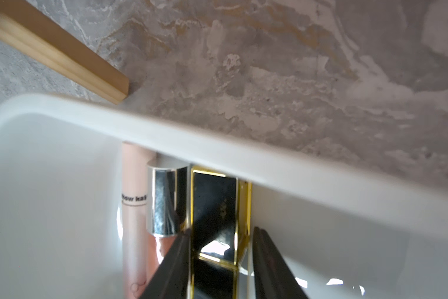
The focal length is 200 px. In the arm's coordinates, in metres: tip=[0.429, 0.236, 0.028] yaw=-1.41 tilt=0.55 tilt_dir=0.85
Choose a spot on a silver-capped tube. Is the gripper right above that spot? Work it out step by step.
Silver-capped tube: pixel (165, 201)
Going straight down, the gripper lands at: (234, 243)
Offset right in the picture ≈ -0.031 m
Offset up in the picture ≈ 0.018 m
Picture right, in the arm's axes = (cos(yaw), sin(yaw)) = (cos(-1.41), sin(-1.41)) = (0.160, -0.987)
Picture up, in the arm's axes = (-sin(yaw), cos(yaw)) = (0.987, 0.160)
Move = offset right * picture right + offset up * picture up = -0.031 * (0.160, -0.987) + 0.018 * (0.987, 0.160) = (0.013, 0.033) m
New position = tip + move = (0.429, 0.236) + (0.013, 0.033) = (0.442, 0.269) m
Length of the move = sqrt(0.013^2 + 0.033^2) = 0.035 m
Lined up (within 0.02 m)? 0.035 >= 0.02, so no
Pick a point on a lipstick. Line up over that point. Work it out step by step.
Lipstick: pixel (215, 201)
Going straight down, the gripper lands at: (234, 243)
Offset right in the picture ≈ -0.004 m
Offset up in the picture ≈ 0.023 m
Picture right, in the arm's axes = (cos(yaw), sin(yaw)) = (cos(-1.41), sin(-1.41)) = (0.160, -0.987)
Picture up, in the arm's axes = (-sin(yaw), cos(yaw)) = (0.987, 0.160)
Move = offset right * picture right + offset up * picture up = -0.004 * (0.160, -0.987) + 0.023 * (0.987, 0.160) = (0.022, 0.008) m
New position = tip + move = (0.429, 0.236) + (0.022, 0.008) = (0.451, 0.244) m
Length of the move = sqrt(0.022^2 + 0.008^2) = 0.023 m
Lined up to begin with (within 0.02 m)? 0.023 >= 0.02, so no
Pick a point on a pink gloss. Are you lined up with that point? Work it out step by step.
Pink gloss: pixel (133, 187)
Going straight down, the gripper lands at: (234, 243)
Offset right in the picture ≈ -0.054 m
Offset up in the picture ≈ 0.021 m
Picture right, in the arm's axes = (cos(yaw), sin(yaw)) = (cos(-1.41), sin(-1.41)) = (0.160, -0.987)
Picture up, in the arm's axes = (-sin(yaw), cos(yaw)) = (0.987, 0.160)
Move = offset right * picture right + offset up * picture up = -0.054 * (0.160, -0.987) + 0.021 * (0.987, 0.160) = (0.012, 0.057) m
New position = tip + move = (0.429, 0.236) + (0.012, 0.057) = (0.441, 0.293) m
Length of the move = sqrt(0.012^2 + 0.057^2) = 0.058 m
Lined up (within 0.02 m)? 0.058 >= 0.02, so no
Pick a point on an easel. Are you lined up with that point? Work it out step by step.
Easel: pixel (44, 43)
Going straight down, the gripper lands at: (234, 243)
Offset right in the picture ≈ -0.071 m
Offset up in the picture ≈ 0.085 m
Picture right, in the arm's axes = (cos(yaw), sin(yaw)) = (cos(-1.41), sin(-1.41)) = (0.160, -0.987)
Picture up, in the arm's axes = (-sin(yaw), cos(yaw)) = (0.987, 0.160)
Move = offset right * picture right + offset up * picture up = -0.071 * (0.160, -0.987) + 0.085 * (0.987, 0.160) = (0.073, 0.084) m
New position = tip + move = (0.429, 0.236) + (0.073, 0.084) = (0.502, 0.320) m
Length of the move = sqrt(0.073^2 + 0.084^2) = 0.111 m
Lined up (within 0.02 m)? 0.111 >= 0.02, so no
